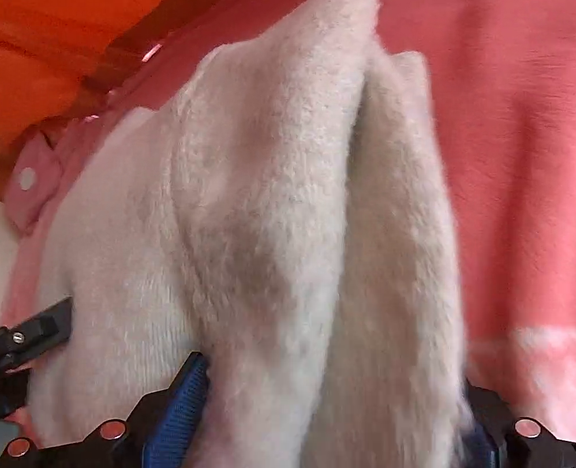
How far is the spot at x=187, y=366 from me, looking through this camera?
Answer: 94 millimeters.
i need the depth for the spot at x=423, y=55
Answer: Approximately 155 millimeters.
Let me know the depth of the spot at x=366, y=299.
Answer: I'd say 89 millimeters.
I'm checking: the spot at x=363, y=35 further than 70 millimeters from the camera? True or false?
Answer: True.
